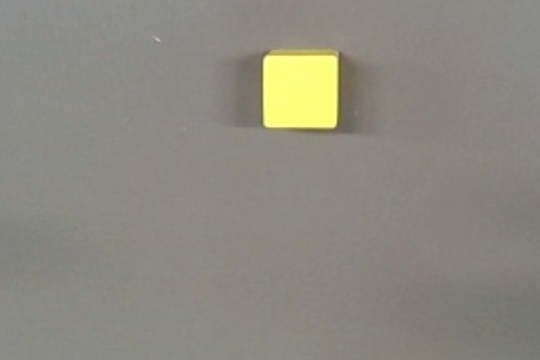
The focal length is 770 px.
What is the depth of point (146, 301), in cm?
60.8
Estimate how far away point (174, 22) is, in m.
0.56
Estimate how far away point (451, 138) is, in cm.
56.6
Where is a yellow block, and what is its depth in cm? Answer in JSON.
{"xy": [301, 76], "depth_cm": 51.5}
